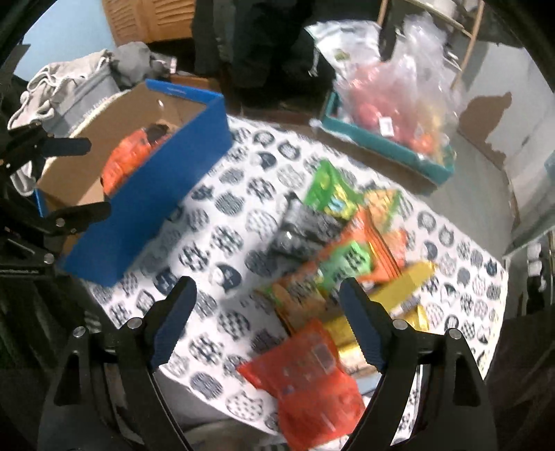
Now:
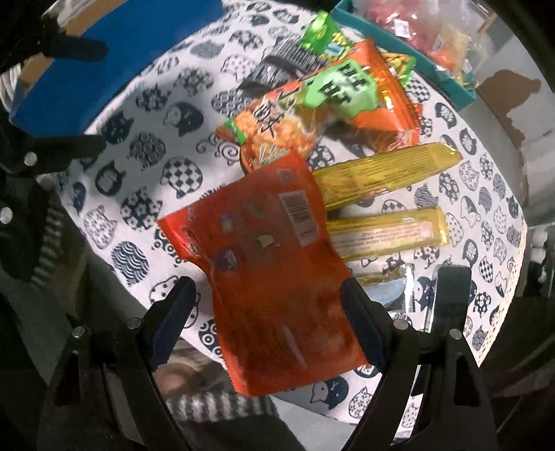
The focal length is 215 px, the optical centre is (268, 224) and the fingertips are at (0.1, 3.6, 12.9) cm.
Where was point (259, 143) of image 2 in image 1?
[292, 308]
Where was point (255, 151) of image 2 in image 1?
[288, 311]
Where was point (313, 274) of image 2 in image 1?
[334, 386]
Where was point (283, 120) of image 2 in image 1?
[308, 297]
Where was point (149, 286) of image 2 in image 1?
[224, 399]
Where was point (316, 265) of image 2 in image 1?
[335, 381]
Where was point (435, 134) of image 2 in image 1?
[418, 246]
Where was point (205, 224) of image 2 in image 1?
[273, 372]
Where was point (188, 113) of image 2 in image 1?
[229, 274]
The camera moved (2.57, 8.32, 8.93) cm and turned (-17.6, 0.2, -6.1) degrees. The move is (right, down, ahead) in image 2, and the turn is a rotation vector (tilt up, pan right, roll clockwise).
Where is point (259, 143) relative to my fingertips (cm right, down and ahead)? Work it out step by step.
Match in image 1: (292, 308)
Lens distortion: too large to triangulate
Depth by eye ≈ 15.1 cm
Right of the camera ≈ -0.6 cm
Down from the camera ≈ -6.0 cm
From the fingertips = (right, down, depth) − fingertips = (-0.6, -6.0, 15.1) − (0.1, 3.6, 12.9) = (-0.7, -9.6, 2.2) cm
Is that point where the fingertips would close? no
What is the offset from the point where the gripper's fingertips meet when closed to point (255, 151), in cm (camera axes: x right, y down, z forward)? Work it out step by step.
Match in image 1: (288, 311)
Lens distortion: too large to triangulate
Depth by eye ≈ 15.7 cm
Right of the camera ≈ -1.0 cm
Down from the camera ≈ -5.5 cm
From the fingertips = (right, down, depth) − fingertips = (-1.0, -5.5, 15.7) − (0.1, 3.6, 12.9) = (-1.1, -9.1, 2.8) cm
Is that point where the fingertips would close? no
